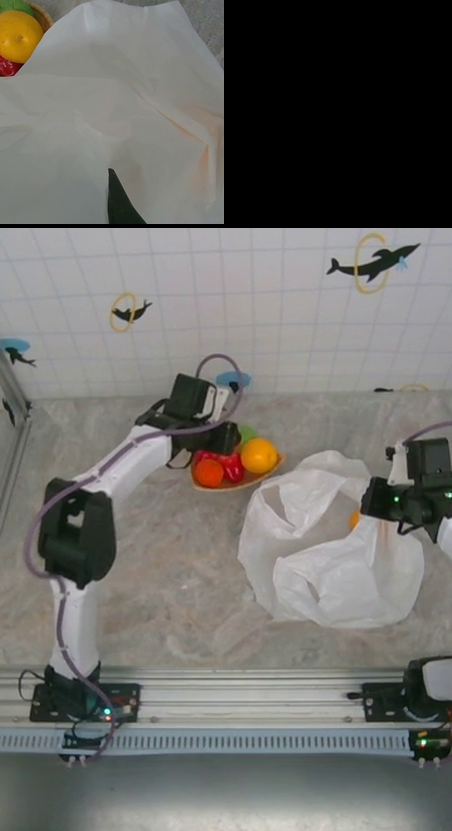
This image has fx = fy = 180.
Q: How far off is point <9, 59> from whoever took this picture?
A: 276 mm
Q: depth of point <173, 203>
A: 188 mm
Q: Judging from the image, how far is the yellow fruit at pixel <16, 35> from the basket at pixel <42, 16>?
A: 90 mm
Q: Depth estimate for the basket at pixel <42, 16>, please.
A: 314 mm
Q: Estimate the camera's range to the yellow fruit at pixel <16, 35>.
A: 250 mm
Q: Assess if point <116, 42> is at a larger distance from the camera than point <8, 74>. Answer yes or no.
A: No
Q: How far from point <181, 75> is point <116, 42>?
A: 87 mm
